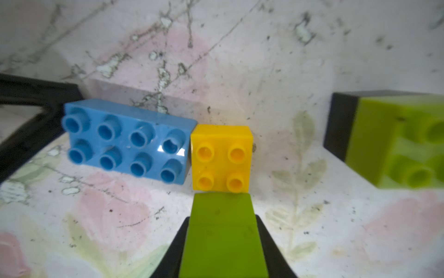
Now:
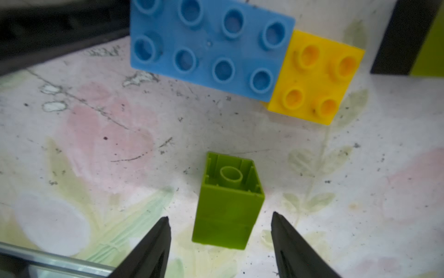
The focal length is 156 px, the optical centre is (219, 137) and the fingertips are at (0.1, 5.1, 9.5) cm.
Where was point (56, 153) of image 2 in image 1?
[74, 224]
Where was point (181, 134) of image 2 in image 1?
[171, 204]
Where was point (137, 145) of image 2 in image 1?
[136, 214]
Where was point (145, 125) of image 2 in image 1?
[141, 199]
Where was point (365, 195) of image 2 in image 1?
[345, 242]
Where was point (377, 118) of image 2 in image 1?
[339, 180]
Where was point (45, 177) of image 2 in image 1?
[66, 242]
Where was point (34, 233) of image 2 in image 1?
out of view
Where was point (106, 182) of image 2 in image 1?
[115, 243]
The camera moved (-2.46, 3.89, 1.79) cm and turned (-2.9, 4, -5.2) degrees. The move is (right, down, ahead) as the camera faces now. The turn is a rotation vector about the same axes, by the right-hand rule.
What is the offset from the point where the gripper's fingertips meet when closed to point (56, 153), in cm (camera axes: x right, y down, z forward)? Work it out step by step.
Same point in image 1: (74, 224)
Lens distortion: small, but non-square pixels can throw off triangulation
Depth ≈ 10.6 cm
Right of the camera ≈ -11.2 cm
Down from the camera ≈ 1.0 cm
Offset = (right, down, depth) − fingertips = (-11.2, 1.0, 10.6) − (0.1, 5.1, 9.5) = (-11.3, -4.1, 1.1) cm
Between the fingers? no
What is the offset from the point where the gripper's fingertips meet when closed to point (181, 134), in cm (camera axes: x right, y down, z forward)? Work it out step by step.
Same point in image 1: (171, 204)
Lens distortion: small
Without the rotation = (171, 204) rotated by (2.9, -4, 5.2) degrees = (154, 191)
Disparity in y = 191 − 134 = 57 px
Pixels from centre = 191 − 137 = 54 px
Depth = (focal length × move down − pixels from centre × move ahead) ÷ disparity = (156 × 3.89 − 54 × 1.79) ÷ 57 = (606.84 − 96.66) ÷ 57 = 510.18 ÷ 57 = 9.0 cm
Right of the camera = (x − centre x) × depth ÷ focal length = (181 − 219) × 9.0 ÷ 156 = -2.2 cm
Down from the camera = (y − centre y) × depth ÷ focal length = (134 − 137) × 9.0 ÷ 156 = -0.2 cm
Offset = (right, down, depth) − fingertips = (-2.2, -0.2, 9.0) − (0.1, 5.1, 9.5) = (-2.3, -5.3, -0.5) cm
Between the fingers? no
